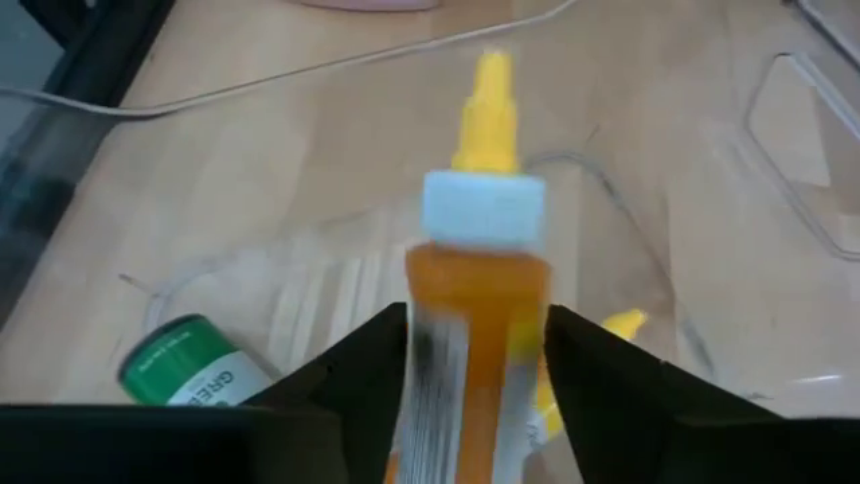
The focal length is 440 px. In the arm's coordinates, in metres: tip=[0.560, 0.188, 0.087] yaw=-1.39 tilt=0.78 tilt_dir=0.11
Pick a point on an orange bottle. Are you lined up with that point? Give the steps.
Orange bottle: pixel (479, 277)
Where the gripper would land if lowered vertically: (474, 322)
Error right in the image: about -0.001 m
Error up in the image: about 0.004 m
Image right, in the arm's axes = (cos(yaw), sin(yaw)) = (cos(-1.39), sin(-1.39)) = (0.180, -0.984)
Image up, in the arm's axes = (-sin(yaw), cos(yaw)) = (0.984, 0.180)
Move = error right * image right + error up * image up = -0.001 * (0.180, -0.984) + 0.004 * (0.984, 0.180) = (0.004, 0.002) m
Target = tip + move = (0.560, 0.188) + (0.004, 0.002) = (0.564, 0.190) m
Length of the move = sqrt(0.004^2 + 0.002^2) = 0.004 m
Lined up (within 0.02 m)? 0.004 < 0.02, so yes
